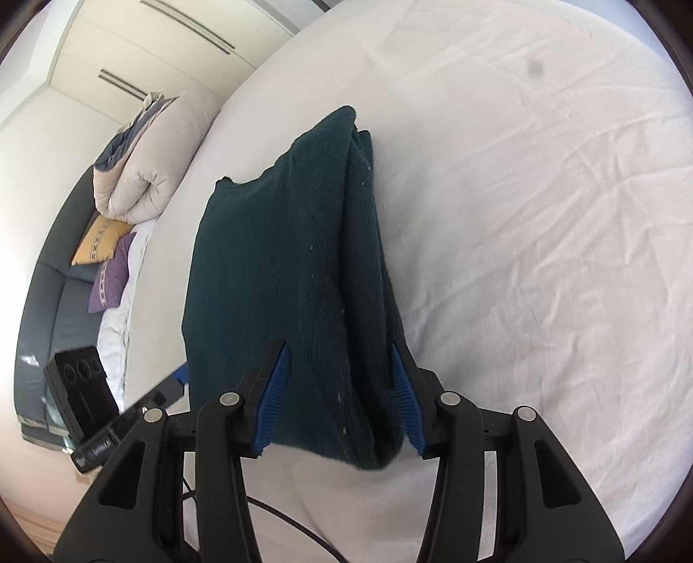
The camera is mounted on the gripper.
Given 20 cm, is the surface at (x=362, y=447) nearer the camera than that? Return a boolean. True
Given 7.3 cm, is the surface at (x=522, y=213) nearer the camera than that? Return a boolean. False
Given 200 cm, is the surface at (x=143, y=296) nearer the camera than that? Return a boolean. True
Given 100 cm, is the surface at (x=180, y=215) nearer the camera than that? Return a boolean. True
